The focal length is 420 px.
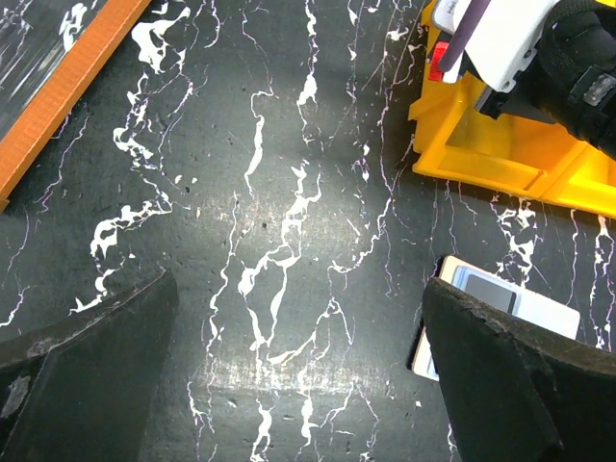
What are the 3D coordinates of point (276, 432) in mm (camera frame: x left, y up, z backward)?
(24, -154, -315)

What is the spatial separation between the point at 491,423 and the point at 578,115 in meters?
0.220

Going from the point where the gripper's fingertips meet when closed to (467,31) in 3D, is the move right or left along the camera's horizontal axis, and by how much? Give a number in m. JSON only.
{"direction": "right", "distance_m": 0.086}

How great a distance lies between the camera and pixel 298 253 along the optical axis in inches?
12.98

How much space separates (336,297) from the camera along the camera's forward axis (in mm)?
336

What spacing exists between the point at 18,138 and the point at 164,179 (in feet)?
0.304

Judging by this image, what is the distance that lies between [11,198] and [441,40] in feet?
0.960

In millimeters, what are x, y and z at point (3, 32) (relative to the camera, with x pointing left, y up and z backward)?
(209, 137, -281)

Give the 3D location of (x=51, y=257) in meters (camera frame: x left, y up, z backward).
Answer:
(0.176, -0.018, -0.282)

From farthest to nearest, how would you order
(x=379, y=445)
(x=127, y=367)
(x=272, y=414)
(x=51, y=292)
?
(x=379, y=445), (x=272, y=414), (x=51, y=292), (x=127, y=367)

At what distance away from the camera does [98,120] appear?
11.66 inches

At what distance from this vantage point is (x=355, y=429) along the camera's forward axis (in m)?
0.332

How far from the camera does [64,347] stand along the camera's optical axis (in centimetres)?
8.2

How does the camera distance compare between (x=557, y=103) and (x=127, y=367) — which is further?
(x=557, y=103)

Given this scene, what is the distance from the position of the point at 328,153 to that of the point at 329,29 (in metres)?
0.107

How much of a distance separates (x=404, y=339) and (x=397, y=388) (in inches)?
1.61

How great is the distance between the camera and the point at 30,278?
0.910ft

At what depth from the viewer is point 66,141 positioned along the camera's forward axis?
0.950ft

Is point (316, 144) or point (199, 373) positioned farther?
point (316, 144)

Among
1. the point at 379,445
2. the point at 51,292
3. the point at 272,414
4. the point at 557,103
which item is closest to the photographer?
the point at 557,103

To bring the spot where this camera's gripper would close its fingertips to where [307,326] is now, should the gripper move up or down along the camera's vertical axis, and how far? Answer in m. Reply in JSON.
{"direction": "down", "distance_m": 0.056}

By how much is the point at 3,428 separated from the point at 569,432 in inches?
3.56

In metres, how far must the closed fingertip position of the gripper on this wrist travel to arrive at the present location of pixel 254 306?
0.177

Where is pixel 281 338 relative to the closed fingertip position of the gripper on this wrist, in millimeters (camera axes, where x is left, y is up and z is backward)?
(17, -64, -172)

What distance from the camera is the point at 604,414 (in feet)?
0.194

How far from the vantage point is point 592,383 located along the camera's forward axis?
0.062 metres
